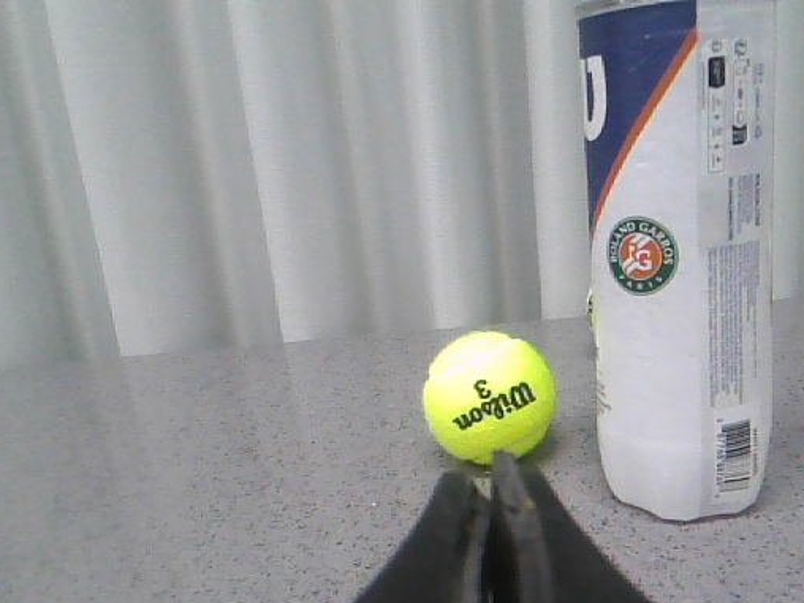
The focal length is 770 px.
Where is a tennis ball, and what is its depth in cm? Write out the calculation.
Pixel: (491, 386)
Edges: (423, 397), (556, 397)
Apparent size = 556 − 423 = 133 px
True size ≈ 6.6 cm
Distance = focal length × true size / apparent size = 770 × 6.6 / 133 = 38.2 cm
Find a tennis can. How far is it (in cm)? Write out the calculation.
Pixel: (678, 72)
Edges: (592, 260), (769, 260)
Apparent size = 769 − 592 = 177 px
True size ≈ 6.7 cm
Distance = focal length × true size / apparent size = 770 × 6.7 / 177 = 29.1 cm
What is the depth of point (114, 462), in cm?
45.1
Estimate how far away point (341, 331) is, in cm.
69.1
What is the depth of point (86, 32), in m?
0.602
